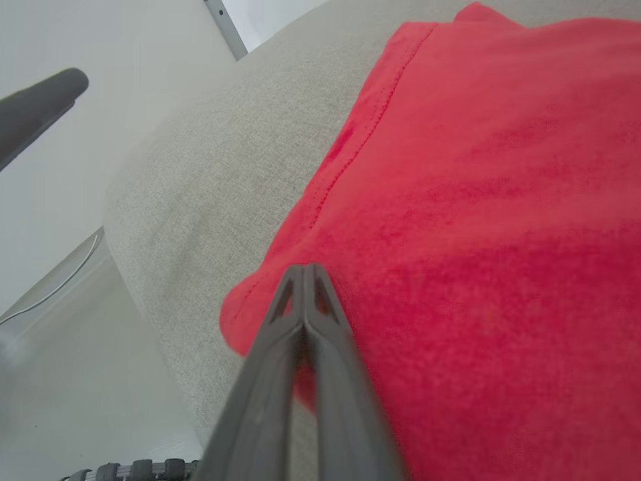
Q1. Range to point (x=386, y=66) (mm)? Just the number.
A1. 167

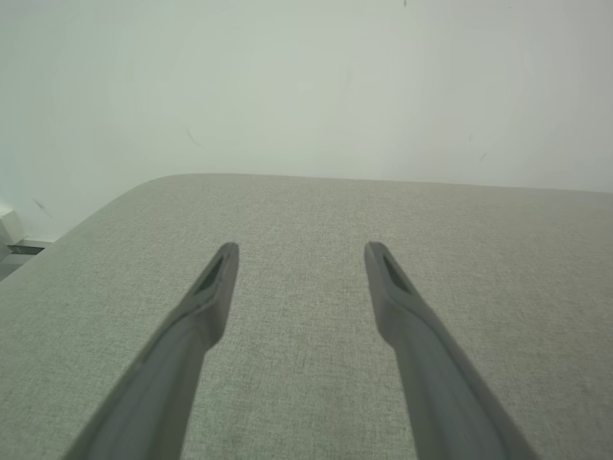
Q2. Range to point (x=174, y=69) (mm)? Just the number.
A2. 593

